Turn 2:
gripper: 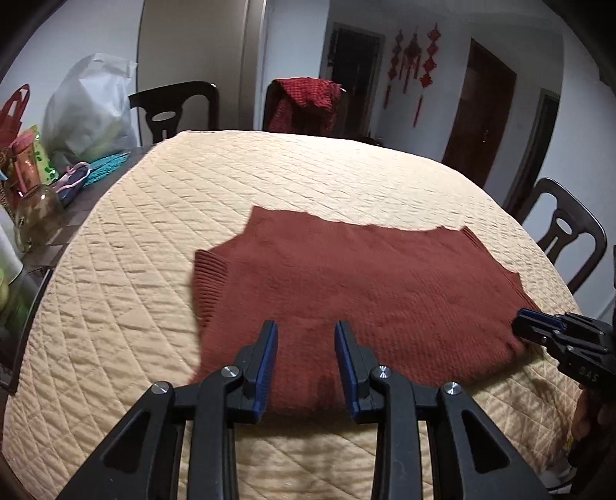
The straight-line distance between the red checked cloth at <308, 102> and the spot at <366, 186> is 0.736 m.
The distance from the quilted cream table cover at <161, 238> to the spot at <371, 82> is 3.739 m.
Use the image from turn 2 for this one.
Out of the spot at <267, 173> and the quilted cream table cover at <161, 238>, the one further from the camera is the spot at <267, 173>.
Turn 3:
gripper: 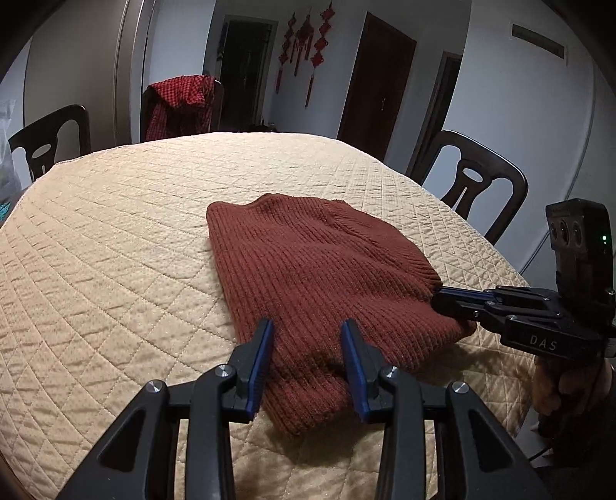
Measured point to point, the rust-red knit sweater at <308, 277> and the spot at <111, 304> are 0.163 m apart.
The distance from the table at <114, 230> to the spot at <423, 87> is 3.097 m.
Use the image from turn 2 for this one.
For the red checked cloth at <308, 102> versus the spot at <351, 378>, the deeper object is the red checked cloth at <308, 102>.
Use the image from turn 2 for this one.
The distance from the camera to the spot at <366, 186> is 0.379 m.
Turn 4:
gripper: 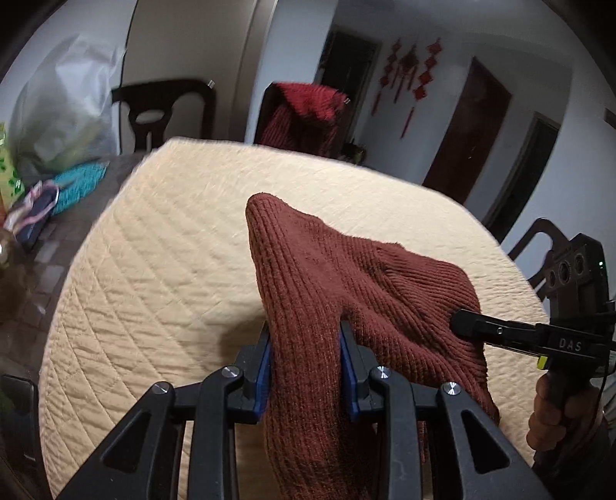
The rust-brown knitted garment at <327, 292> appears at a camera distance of 0.122 m.
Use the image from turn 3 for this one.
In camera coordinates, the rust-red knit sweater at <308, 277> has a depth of 0.157 m.
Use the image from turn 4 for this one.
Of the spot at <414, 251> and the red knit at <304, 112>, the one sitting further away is the red knit at <304, 112>.
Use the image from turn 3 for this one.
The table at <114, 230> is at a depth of 0.206 m.
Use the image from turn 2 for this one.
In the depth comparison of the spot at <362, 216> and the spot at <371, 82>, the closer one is the spot at <362, 216>.
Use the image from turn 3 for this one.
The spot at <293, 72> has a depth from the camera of 2.220 m.
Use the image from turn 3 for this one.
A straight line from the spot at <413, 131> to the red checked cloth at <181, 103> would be 2.617 m long.
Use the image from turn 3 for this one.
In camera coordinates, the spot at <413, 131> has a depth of 2.331 m.
